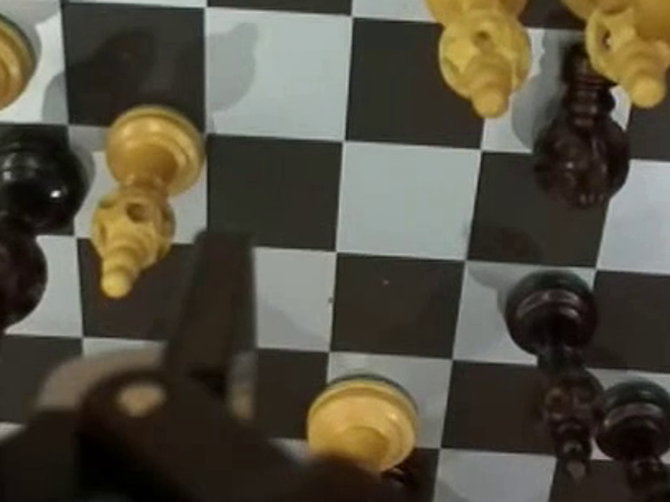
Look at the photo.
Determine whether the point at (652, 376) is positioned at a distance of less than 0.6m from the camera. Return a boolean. true
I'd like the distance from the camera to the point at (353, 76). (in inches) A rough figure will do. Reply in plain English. Relative to the camera, the point at (353, 76) sits at a depth of 13in.
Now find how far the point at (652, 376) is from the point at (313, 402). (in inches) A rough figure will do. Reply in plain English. In the real scene, the point at (313, 402) and the point at (652, 376) are separated by 4in, point to point.
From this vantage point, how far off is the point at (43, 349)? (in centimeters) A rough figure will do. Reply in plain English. The point at (43, 349) lies at roughly 39cm from the camera.
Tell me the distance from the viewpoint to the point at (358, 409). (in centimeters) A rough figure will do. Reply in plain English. The estimated depth of the point at (358, 409) from the camera is 39cm.
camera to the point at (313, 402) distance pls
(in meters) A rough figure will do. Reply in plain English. The estimated depth of the point at (313, 402) from the camera is 0.40m.
